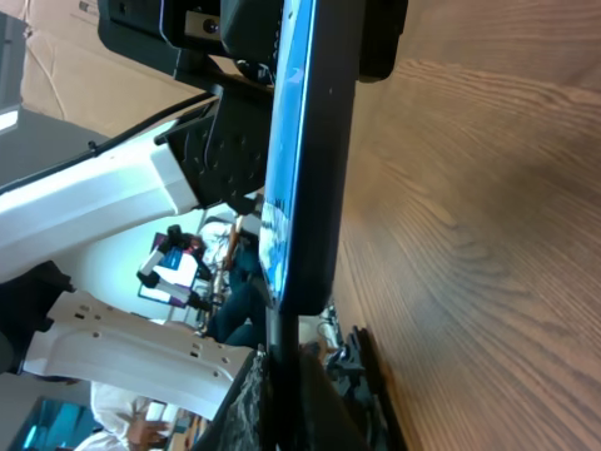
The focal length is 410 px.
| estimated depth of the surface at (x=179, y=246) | 2700 millimetres |
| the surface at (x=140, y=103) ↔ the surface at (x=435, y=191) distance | 585 millimetres |
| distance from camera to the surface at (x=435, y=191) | 520 millimetres |
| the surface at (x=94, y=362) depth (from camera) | 340 millimetres |
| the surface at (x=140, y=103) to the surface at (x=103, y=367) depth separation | 443 millimetres |
